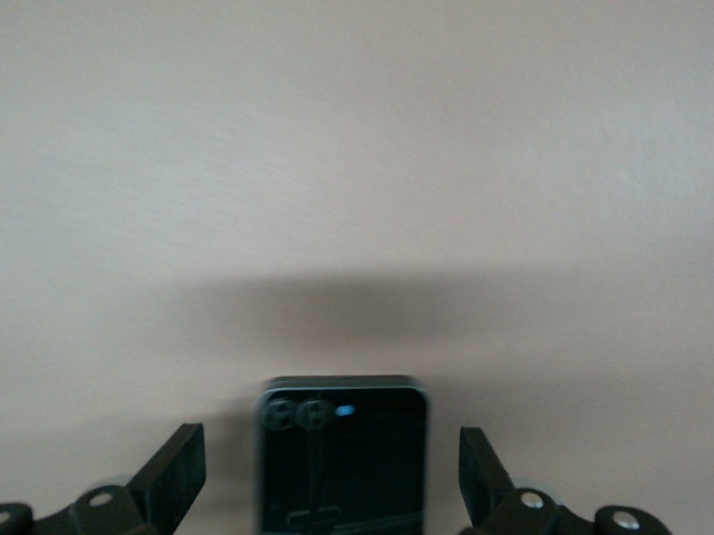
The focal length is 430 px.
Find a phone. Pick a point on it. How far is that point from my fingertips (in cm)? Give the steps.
Where the fingertips would meet: pixel (333, 435), depth ≈ 16.4 cm
Phone: pixel (340, 439), depth ≈ 17.8 cm
Forward = object depth - fingertip depth = 17.8 - 16.4 = 1.4 cm
Right of the fingertips ≈ 0.2 cm
Down from the fingertips ≈ 0.7 cm
Distance = √(forward² + right² + down²) = √(1.4² + 0.2² + 0.7²) = 1.6 cm
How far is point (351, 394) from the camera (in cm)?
17.8
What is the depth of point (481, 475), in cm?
12.0
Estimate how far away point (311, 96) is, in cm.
18.3
